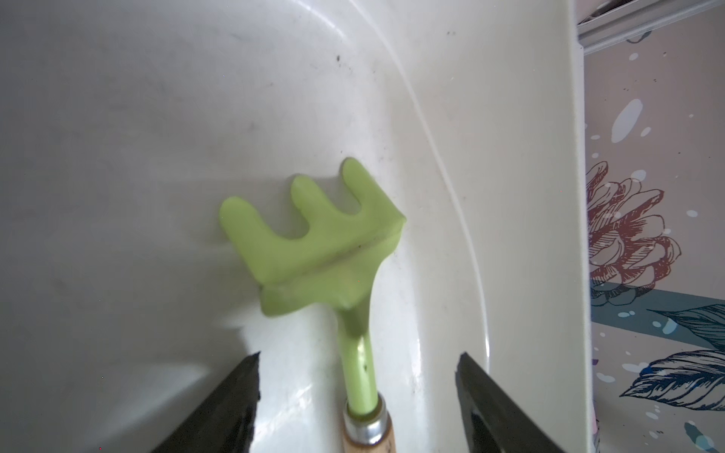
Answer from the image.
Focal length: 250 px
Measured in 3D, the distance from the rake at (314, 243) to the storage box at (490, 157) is 8.1 cm.
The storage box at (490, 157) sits 10.8 cm from the camera.
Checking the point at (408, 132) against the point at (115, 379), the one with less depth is the point at (115, 379).
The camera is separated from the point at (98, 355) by 7.0 cm.
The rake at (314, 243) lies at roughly 8.7 cm from the camera.
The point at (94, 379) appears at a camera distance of 7.0 cm.
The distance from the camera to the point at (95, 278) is 7.0 cm.
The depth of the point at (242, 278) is 9.4 cm.
